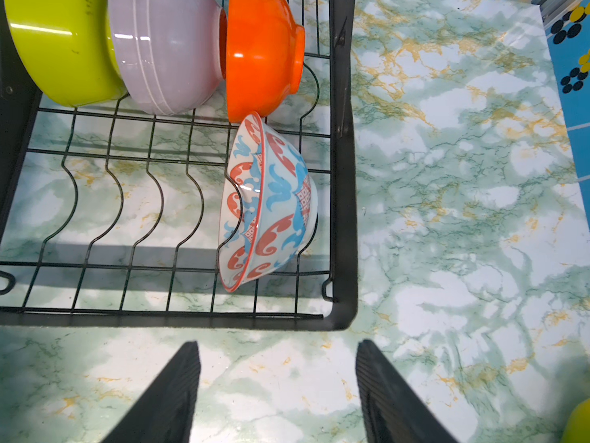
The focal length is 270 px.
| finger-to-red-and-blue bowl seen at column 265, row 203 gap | 7 centimetres |
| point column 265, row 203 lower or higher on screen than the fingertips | higher |
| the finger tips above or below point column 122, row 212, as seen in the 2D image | below |
